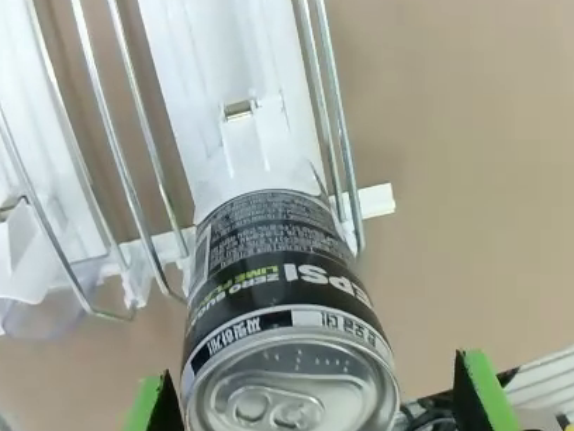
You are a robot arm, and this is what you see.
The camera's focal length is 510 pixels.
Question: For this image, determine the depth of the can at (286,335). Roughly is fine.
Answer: It's about 11 cm away.

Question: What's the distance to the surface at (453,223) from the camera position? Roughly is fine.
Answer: Its depth is about 27 cm.

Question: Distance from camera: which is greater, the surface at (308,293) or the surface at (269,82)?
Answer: The surface at (269,82) sits farther back.

